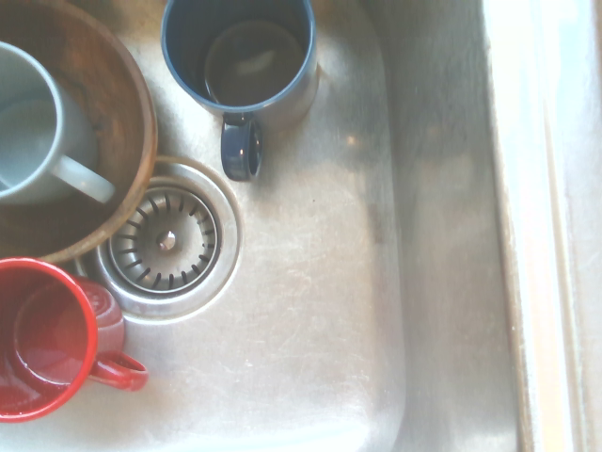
Relative to the camera, the spot at x=167, y=300 sits at a depth of 0.40 metres.
Relative to the camera, the spot at x=30, y=83 sits at a depth of 0.37 metres.
Relative to the camera, the spot at x=23, y=333 sits at a depth of 0.38 metres.
Relative to the camera, the spot at x=239, y=80 sits at a depth of 0.40 metres.
Relative to the camera, the spot at x=80, y=269 sits at a depth of 0.39 metres.
Relative to the camera, the spot at x=323, y=47 sits at a depth of 0.40 metres.
Relative to the camera, the spot at x=36, y=101 sits at a depth of 0.39 metres.
